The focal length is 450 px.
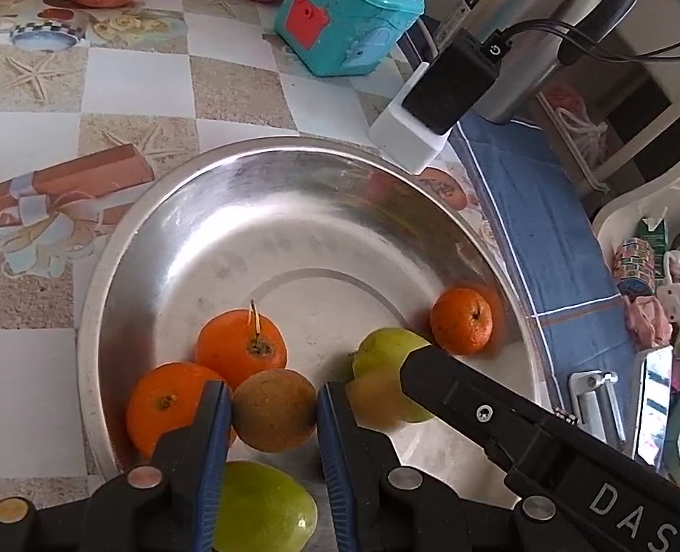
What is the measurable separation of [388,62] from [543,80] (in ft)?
0.56

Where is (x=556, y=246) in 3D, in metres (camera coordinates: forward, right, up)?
(0.384, 0.205, 0.027)

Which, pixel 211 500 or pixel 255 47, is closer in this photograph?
pixel 211 500

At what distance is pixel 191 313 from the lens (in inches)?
7.40

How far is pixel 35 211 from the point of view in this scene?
0.552ft

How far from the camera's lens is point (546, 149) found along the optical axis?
480mm

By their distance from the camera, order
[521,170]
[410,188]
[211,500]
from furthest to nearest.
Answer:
1. [521,170]
2. [410,188]
3. [211,500]

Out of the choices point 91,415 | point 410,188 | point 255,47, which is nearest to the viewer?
point 91,415

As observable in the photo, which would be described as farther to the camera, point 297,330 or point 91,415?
point 297,330

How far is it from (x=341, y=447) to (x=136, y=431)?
0.08 metres

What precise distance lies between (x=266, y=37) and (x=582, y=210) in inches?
15.04

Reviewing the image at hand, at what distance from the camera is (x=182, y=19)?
0.28m

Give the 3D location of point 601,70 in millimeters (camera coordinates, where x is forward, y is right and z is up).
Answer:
(656, 497, 366)

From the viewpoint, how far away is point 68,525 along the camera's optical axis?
6.0 cm

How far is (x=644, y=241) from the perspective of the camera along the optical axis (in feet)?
1.50

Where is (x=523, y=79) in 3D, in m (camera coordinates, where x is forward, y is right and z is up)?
(0.397, 0.193, 0.196)

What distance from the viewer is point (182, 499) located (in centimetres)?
6.9

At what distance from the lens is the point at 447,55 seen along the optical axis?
25.4cm

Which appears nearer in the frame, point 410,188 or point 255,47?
point 410,188

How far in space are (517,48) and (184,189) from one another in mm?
362

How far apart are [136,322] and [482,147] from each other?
34.1 centimetres

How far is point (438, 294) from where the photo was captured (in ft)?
0.87

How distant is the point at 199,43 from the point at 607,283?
44.4cm
